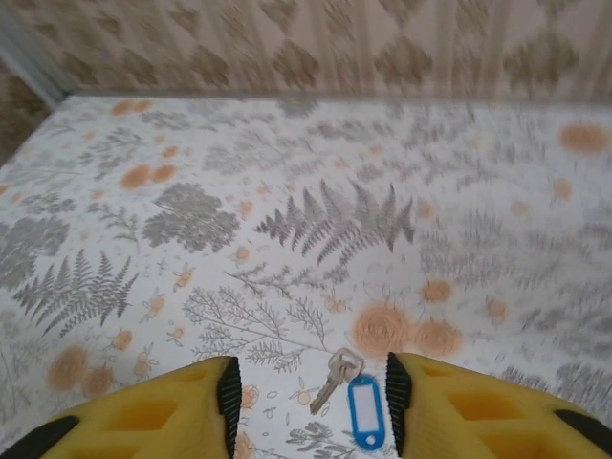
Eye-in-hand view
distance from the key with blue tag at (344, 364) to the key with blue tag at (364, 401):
30 millimeters
